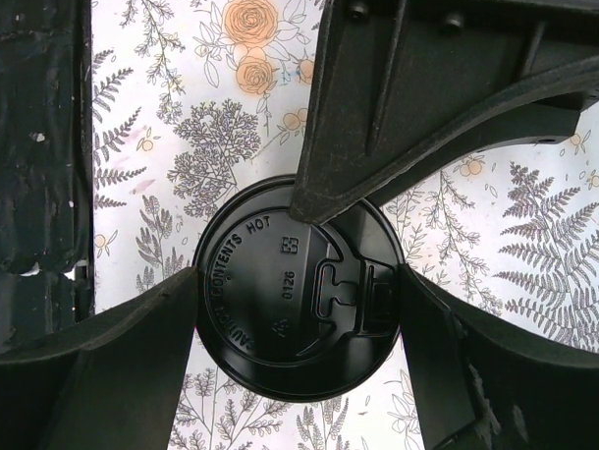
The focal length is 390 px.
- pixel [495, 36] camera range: 116 millimetres.
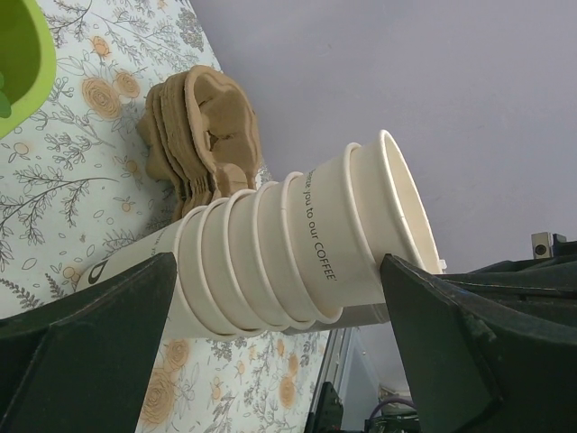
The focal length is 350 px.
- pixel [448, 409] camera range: 91 millimetres.
